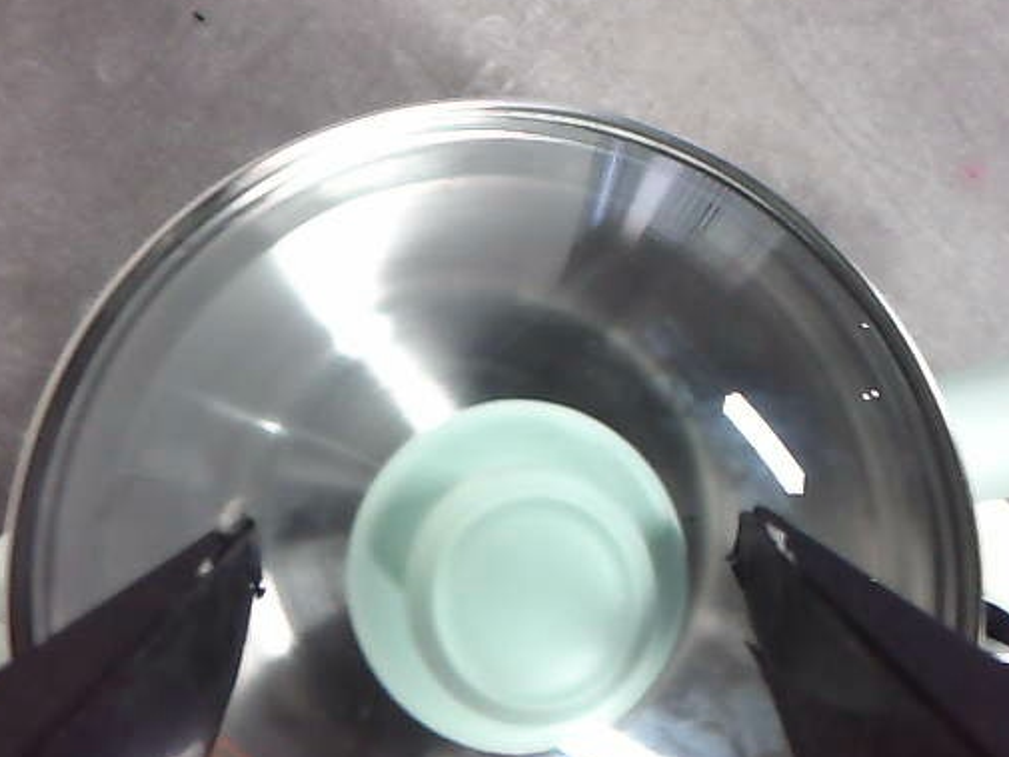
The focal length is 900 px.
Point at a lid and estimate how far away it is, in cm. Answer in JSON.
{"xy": [558, 480], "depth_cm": 11.2}
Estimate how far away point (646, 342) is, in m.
0.16
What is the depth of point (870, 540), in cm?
15.5
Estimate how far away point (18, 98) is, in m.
0.30
